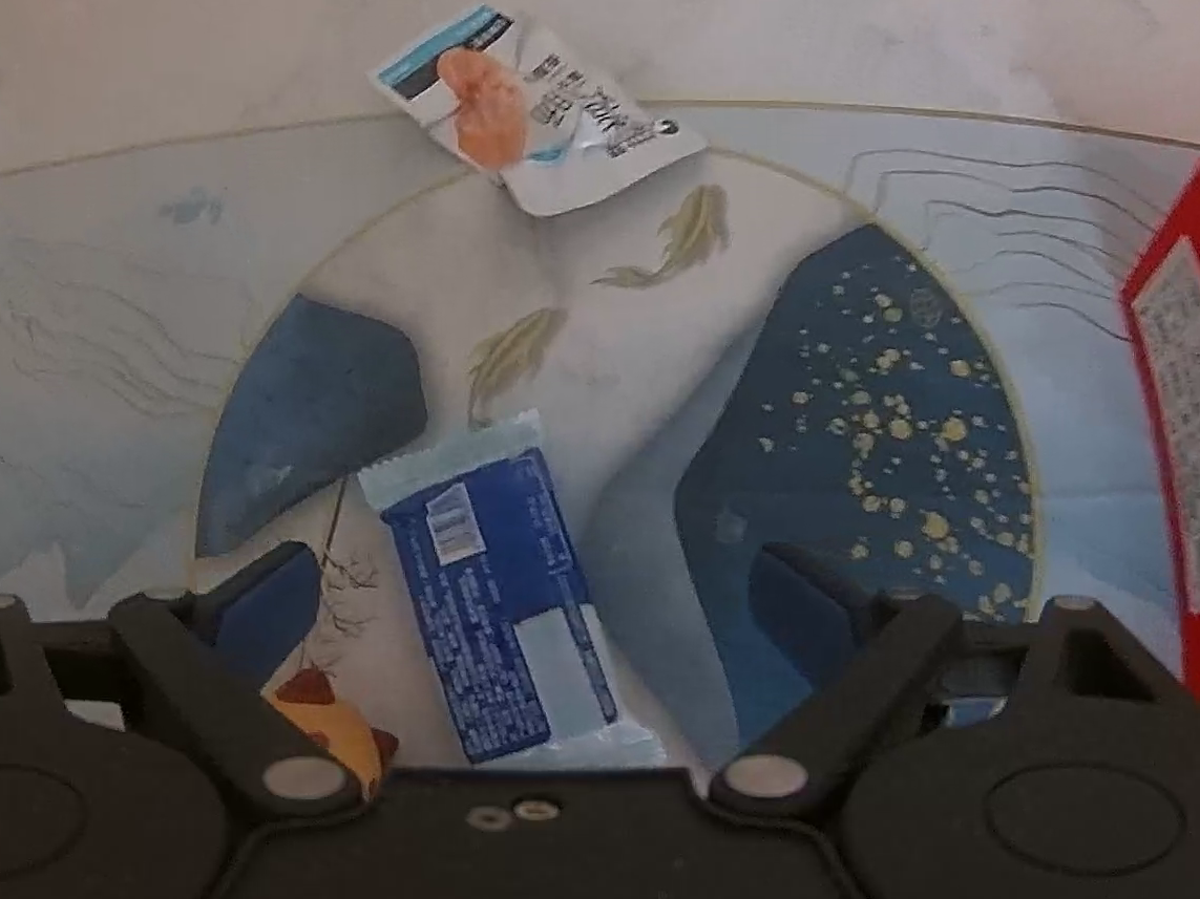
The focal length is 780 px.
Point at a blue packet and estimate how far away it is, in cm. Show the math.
Pixel: (511, 632)
Endpoints: (426, 649), (587, 588)
Size in pixels = sqrt((587 - 426)^2 + (649 - 588)^2) = 172 px
Physical size: about 4.2 cm
Distance from the camera = focal length * physical size / size in pixels = 780 * 4.2 / 172 = 19.0 cm
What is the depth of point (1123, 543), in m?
0.170
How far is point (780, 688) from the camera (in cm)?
17.5
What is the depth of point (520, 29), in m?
0.283
